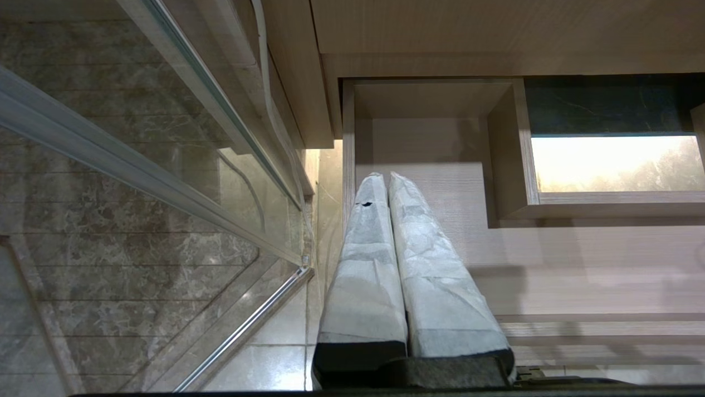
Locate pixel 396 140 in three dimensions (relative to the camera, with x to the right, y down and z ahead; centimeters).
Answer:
(7.8, -10.3, 65.7)

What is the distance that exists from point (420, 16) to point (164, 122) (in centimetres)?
27.5

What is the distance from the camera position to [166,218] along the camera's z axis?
2.780ft

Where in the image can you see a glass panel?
[137,165]

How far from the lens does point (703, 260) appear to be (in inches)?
23.65

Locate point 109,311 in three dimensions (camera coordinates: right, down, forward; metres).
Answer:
(-0.536, 0.250, 0.788)

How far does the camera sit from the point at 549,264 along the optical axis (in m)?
0.598

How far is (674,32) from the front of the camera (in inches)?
16.17

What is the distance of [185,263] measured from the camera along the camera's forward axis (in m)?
0.818

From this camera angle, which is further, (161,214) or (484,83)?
(161,214)

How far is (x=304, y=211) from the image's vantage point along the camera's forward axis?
839mm

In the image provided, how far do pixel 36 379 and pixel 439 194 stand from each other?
2.953ft

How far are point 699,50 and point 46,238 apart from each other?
4.039 feet

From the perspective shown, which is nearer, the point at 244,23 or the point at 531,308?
the point at 244,23

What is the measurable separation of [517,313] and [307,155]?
474mm

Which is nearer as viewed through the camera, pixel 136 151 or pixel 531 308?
pixel 136 151

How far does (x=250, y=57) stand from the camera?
1.208 ft

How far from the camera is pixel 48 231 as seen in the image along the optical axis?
838 mm
